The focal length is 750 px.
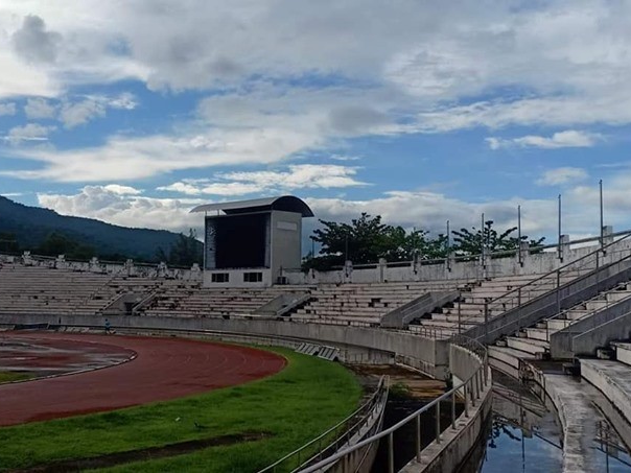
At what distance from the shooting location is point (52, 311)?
58.0 metres

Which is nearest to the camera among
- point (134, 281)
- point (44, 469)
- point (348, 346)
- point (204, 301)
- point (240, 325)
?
point (44, 469)

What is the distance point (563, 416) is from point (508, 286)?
22.1 meters

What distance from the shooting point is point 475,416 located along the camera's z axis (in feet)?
37.0

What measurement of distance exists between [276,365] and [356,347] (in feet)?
22.6

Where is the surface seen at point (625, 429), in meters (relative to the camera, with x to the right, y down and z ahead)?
(4.11, 2.58, 10.38)

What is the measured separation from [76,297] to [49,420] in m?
48.3

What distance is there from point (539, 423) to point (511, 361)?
8.44 meters

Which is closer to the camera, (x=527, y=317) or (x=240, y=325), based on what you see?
(x=527, y=317)

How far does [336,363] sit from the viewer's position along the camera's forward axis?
94.5 feet

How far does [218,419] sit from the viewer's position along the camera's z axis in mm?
14889

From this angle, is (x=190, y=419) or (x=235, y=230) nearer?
(x=190, y=419)

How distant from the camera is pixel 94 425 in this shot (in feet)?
46.0

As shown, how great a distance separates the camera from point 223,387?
70.3ft

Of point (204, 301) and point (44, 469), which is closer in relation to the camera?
point (44, 469)

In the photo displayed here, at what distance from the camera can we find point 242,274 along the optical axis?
2094 inches

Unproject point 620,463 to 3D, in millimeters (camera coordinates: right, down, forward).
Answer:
(3325, 2487, 8541)

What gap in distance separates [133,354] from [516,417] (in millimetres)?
24110

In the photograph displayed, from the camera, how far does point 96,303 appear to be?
58.6 metres

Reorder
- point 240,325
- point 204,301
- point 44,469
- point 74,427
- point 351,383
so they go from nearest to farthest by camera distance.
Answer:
point 44,469, point 74,427, point 351,383, point 240,325, point 204,301

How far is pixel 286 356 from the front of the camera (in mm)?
32605

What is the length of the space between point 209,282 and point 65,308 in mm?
12478

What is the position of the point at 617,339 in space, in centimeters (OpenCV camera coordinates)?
(715, 246, 1849)
